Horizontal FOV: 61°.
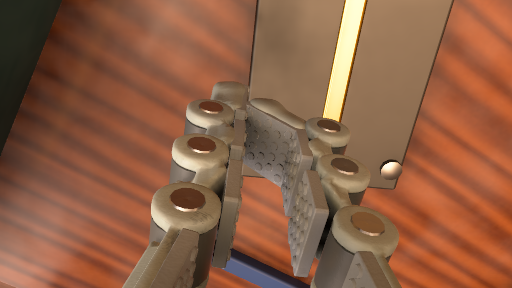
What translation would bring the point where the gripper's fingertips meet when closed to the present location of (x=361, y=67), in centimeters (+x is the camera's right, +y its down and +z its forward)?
(5.1, -3.5, 6.2)

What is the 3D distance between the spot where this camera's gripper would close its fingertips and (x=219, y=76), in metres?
0.086

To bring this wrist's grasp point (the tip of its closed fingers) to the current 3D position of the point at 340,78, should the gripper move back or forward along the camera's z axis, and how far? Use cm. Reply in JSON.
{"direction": "forward", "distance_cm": 6.4}

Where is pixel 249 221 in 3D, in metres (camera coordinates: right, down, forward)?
(-0.004, 0.049, 0.273)

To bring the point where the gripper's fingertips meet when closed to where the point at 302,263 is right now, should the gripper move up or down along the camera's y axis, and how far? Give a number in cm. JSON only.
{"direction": "down", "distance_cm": 3.3}

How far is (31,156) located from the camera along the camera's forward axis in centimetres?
25.2

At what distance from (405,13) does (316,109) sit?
0.202 feet

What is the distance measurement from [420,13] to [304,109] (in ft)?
0.231

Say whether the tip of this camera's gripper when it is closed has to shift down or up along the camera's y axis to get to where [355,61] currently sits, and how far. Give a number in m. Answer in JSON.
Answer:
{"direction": "up", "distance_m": 0.038}

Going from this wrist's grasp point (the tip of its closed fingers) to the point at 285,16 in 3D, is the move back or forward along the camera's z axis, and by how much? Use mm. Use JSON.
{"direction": "forward", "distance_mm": 50}

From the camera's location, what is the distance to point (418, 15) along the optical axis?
0.653 ft

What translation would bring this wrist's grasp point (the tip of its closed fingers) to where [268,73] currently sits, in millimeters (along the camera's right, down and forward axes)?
(5, -32, 64)

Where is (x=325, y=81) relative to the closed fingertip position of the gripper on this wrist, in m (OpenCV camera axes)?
(0.034, -0.028, 0.065)

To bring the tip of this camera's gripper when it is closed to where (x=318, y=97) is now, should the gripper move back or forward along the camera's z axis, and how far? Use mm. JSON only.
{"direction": "forward", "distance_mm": 70}

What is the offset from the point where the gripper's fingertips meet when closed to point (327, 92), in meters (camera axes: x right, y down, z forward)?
(0.035, -0.023, 0.068)

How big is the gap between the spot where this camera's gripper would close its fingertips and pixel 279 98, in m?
0.074

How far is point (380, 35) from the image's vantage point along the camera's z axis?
8.02 inches

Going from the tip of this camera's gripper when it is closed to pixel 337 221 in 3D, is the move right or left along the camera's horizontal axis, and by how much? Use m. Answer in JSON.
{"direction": "right", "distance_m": 0.017}

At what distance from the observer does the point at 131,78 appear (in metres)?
0.228

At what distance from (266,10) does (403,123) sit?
0.304 ft
